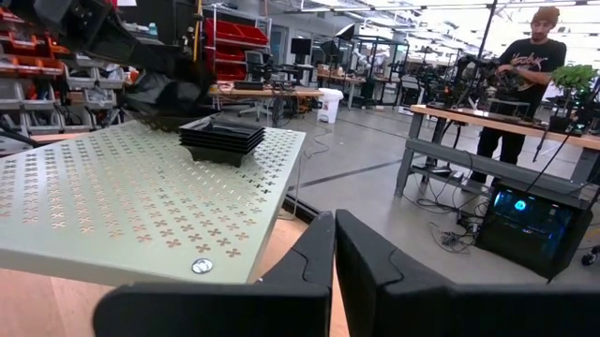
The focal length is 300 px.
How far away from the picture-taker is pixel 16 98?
1.64 meters

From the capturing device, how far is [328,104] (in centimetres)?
458.6

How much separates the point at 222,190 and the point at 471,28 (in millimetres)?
5490

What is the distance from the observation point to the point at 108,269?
13.7 centimetres

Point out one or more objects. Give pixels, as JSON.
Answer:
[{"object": "person", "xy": [530, 65]}]

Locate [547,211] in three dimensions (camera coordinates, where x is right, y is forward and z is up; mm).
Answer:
(1580, 1925, -261)

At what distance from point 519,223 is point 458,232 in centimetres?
41.6

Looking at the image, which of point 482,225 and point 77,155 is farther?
point 482,225

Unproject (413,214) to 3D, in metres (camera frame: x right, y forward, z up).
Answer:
(0.940, 2.511, -0.369)

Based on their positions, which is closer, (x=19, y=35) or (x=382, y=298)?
(x=382, y=298)

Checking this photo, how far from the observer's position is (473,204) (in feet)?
9.01

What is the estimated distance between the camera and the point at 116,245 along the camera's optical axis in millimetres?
145

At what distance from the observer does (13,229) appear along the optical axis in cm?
14.8

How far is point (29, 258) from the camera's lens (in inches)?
5.55

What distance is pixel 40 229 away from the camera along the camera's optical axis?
150 mm

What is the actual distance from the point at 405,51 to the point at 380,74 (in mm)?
512

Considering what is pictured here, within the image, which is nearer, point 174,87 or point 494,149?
point 174,87

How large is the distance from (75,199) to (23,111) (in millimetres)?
2066
